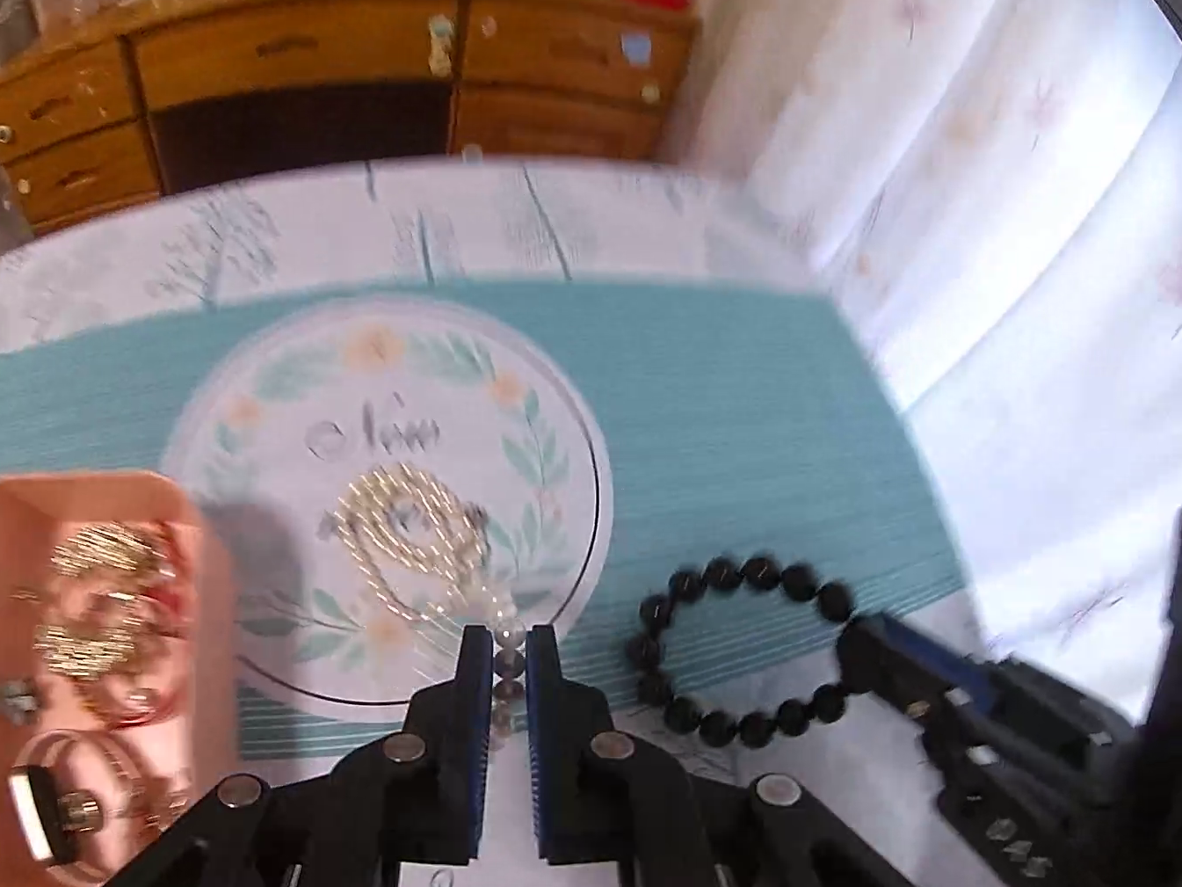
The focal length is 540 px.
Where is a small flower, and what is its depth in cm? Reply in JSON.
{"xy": [375, 347], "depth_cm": 25.6}
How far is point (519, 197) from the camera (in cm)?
33.0
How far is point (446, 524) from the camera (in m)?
0.221
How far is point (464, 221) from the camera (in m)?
0.309
